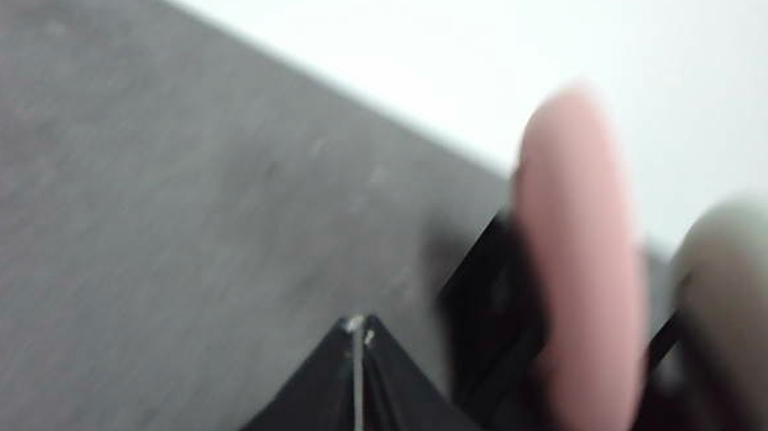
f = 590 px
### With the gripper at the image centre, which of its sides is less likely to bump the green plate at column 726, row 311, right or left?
Left

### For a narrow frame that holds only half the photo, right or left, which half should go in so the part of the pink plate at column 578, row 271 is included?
Right

